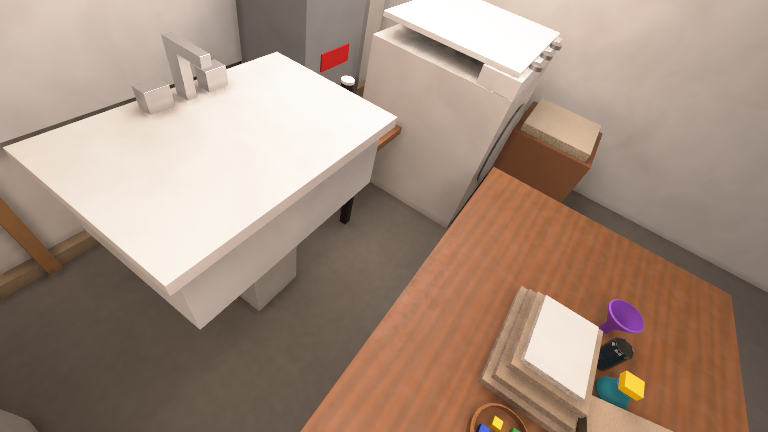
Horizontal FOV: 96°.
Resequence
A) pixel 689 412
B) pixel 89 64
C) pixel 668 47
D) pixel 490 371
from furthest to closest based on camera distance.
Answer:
pixel 668 47
pixel 89 64
pixel 689 412
pixel 490 371

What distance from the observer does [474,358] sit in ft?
3.56

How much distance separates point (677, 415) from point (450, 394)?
745 mm

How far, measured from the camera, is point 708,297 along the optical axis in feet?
4.79

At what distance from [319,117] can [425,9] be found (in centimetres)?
114.0

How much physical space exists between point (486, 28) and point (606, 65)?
3.590ft

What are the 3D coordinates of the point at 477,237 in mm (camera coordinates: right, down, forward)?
(383, 88, 1426)

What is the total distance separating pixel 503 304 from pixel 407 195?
1.38 meters

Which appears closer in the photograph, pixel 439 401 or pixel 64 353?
pixel 439 401

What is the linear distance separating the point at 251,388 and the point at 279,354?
18.6 centimetres

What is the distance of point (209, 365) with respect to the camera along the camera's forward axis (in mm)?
1621

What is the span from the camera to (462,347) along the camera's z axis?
1.10 m

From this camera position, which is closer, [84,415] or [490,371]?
[490,371]

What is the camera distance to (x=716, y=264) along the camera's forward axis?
2795 millimetres

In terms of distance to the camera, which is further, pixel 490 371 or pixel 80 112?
pixel 80 112

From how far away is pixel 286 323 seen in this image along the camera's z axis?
1820 mm

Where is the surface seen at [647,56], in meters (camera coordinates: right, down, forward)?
(1.750, -1.059, 2.310)

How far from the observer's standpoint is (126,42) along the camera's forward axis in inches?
57.67

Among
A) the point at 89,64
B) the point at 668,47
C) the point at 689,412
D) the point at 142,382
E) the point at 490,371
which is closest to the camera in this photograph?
the point at 490,371

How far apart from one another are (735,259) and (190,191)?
3.72 metres

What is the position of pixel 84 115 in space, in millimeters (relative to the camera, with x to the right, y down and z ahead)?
(-1351, -453, 1569)

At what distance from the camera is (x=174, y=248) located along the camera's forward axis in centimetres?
86.8

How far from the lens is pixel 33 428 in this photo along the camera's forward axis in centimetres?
133.9
